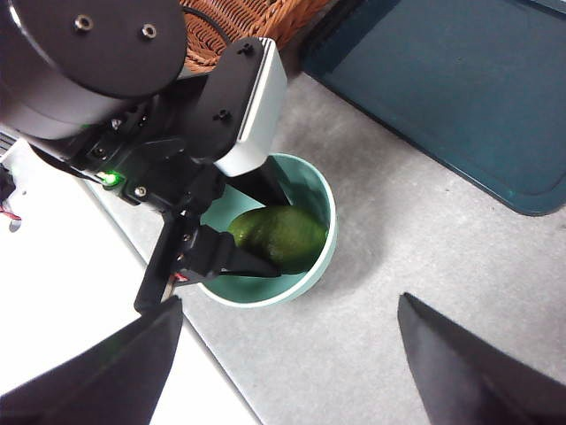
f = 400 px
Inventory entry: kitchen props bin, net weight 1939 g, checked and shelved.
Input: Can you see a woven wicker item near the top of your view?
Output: Yes, part of a woven wicker item is visible at the top.
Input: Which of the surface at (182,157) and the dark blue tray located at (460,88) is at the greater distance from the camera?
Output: the dark blue tray located at (460,88)
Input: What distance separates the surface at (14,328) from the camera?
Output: 0.412 m
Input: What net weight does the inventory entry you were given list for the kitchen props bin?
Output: 1939 g
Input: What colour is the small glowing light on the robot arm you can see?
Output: The small glowing light is green.
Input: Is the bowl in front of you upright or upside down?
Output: upright
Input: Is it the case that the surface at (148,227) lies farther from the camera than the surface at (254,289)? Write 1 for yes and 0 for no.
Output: 1
